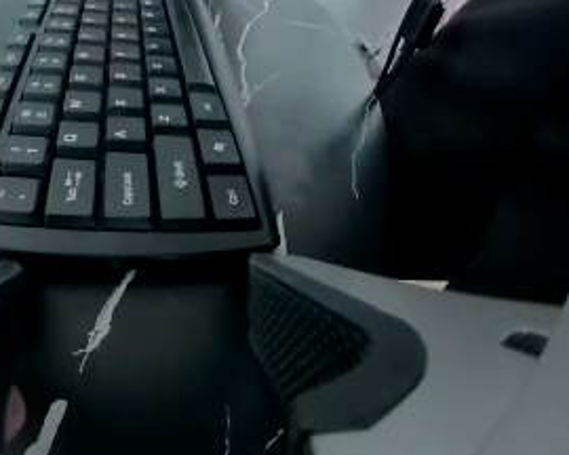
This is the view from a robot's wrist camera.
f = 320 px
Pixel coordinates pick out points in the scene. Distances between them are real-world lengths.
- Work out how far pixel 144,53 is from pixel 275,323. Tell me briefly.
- ~139mm
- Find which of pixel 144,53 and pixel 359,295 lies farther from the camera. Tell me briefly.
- I think pixel 144,53.
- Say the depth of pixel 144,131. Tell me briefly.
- Its depth is about 113mm.
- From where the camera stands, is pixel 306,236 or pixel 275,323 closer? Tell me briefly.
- Should be pixel 275,323.
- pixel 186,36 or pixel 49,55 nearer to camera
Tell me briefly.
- Looks like pixel 49,55.
